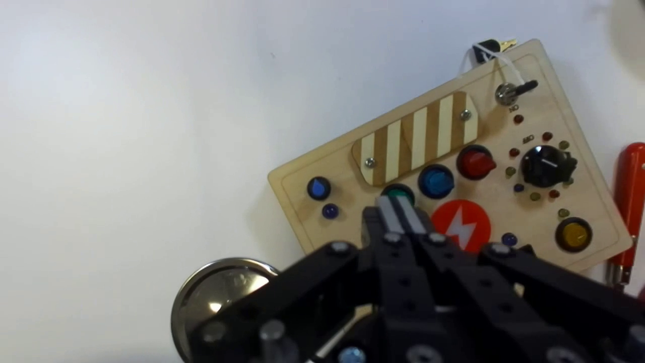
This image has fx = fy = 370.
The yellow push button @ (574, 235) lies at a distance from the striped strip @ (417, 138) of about 11.3 centimeters.
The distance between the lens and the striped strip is 22.9 centimeters.
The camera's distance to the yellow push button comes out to 22.7 centimeters.
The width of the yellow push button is 2.2 centimeters.
